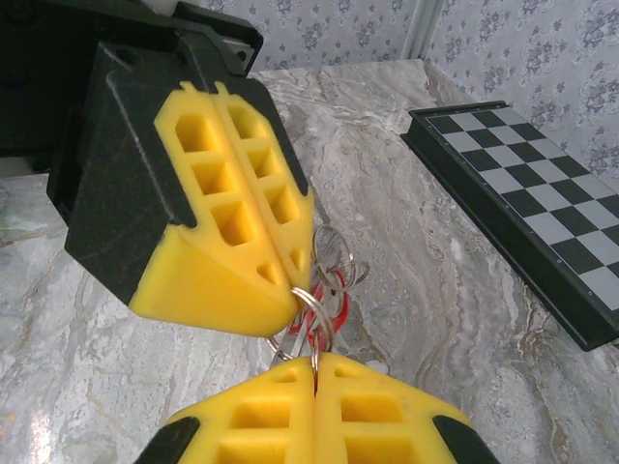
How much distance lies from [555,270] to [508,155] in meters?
0.18

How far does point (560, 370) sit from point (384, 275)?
18.0cm

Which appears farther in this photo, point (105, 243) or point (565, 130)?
point (565, 130)

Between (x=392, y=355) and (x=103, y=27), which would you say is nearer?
(x=103, y=27)

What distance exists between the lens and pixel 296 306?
0.316 ft

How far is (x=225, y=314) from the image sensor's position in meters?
0.09

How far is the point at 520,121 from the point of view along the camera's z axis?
21.95 inches

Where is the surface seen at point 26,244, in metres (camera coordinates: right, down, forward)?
(-0.273, 0.011, 0.359)

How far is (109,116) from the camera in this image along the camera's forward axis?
8.0cm

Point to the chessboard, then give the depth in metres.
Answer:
(522, 183), 0.456 metres

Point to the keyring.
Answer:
[314,307]

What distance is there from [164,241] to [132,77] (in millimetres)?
37

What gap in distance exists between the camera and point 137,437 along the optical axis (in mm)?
266

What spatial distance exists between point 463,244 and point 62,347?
40.5 cm

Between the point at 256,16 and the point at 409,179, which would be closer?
the point at 409,179

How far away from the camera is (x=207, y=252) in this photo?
80 mm

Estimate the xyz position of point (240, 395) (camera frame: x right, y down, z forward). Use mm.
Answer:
(-13, 31, 72)

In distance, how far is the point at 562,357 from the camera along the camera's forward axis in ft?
1.15

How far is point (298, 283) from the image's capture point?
0.322 ft
